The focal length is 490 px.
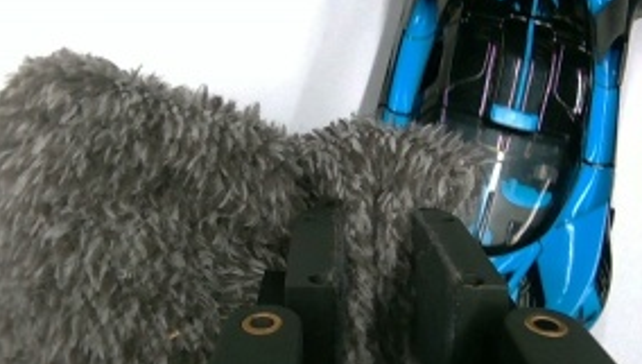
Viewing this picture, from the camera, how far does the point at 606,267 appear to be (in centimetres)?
10.8

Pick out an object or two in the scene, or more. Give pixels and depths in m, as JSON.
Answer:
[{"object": "car", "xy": [530, 87], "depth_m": 0.134}, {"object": "grey fluffy cloth", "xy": [123, 222], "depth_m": 0.098}]

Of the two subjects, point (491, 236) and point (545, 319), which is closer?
point (545, 319)

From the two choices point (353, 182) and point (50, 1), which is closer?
point (353, 182)

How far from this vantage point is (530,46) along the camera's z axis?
13.6 cm

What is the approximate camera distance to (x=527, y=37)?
0.449 ft

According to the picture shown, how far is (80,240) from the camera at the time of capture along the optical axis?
0.097 m

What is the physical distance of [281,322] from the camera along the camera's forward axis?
0.214 feet

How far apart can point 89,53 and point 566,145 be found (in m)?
0.147

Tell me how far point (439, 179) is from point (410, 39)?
5.5 centimetres

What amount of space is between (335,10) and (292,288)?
124mm

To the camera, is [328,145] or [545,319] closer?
[545,319]

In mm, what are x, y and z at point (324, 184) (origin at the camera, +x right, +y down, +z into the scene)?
(1, 1, 97)

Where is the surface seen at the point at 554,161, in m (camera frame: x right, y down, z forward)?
(0.057, -0.005, 0.119)

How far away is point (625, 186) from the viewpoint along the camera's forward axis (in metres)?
0.150

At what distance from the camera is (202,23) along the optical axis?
16.8 centimetres

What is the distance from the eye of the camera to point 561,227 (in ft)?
0.362

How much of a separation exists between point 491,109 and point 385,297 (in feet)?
0.218
